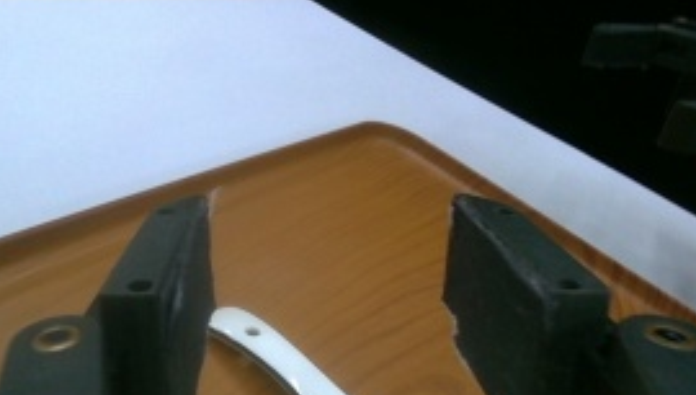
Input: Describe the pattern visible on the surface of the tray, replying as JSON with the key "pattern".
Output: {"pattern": "wood grain"}
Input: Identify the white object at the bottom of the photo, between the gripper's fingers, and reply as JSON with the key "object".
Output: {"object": "handle of a white utensil, likely a spoon"}
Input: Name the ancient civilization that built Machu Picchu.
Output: The Inca
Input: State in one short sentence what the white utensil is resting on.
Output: The white utensil is resting on a brown wooden tray.
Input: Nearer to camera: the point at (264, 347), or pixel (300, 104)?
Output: the point at (264, 347)
